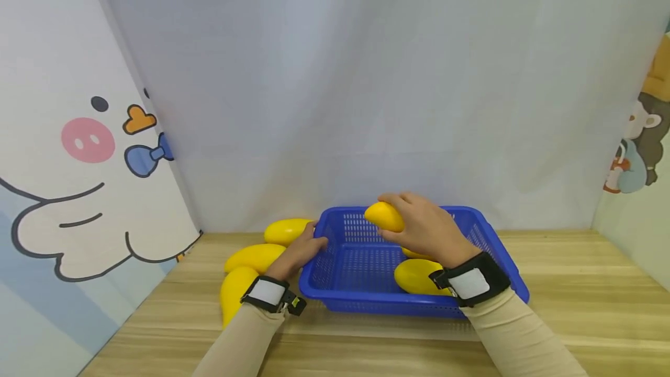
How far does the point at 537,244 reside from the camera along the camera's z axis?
599mm

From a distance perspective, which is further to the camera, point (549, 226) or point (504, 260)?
point (549, 226)

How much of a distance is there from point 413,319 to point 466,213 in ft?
0.867

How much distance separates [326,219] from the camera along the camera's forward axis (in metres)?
0.597

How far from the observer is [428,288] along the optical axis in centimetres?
45.4

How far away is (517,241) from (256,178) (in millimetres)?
652

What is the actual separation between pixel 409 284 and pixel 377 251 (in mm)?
164

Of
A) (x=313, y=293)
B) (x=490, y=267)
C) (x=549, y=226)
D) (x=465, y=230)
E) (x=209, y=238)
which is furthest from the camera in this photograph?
(x=209, y=238)

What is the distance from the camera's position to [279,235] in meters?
0.674

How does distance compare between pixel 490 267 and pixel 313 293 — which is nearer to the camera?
pixel 490 267

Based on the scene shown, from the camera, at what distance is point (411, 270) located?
1.573 feet

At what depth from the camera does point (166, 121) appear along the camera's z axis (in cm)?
62.3

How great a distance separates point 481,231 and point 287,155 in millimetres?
470

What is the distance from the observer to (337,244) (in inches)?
25.06

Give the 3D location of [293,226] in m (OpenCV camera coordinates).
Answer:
(-0.120, 0.107, 0.692)

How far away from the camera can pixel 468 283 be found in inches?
13.16

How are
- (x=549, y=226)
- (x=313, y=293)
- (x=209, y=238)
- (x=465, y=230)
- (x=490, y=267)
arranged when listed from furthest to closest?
(x=209, y=238), (x=549, y=226), (x=465, y=230), (x=313, y=293), (x=490, y=267)

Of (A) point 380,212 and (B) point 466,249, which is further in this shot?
(A) point 380,212

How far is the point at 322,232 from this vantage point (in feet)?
1.871

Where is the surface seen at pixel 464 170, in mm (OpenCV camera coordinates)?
(287, -49, 615)

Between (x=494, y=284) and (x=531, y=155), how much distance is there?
1.310 feet

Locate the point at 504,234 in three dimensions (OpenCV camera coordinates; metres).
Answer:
(0.401, 0.121, 0.650)

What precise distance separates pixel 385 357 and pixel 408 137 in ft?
1.535
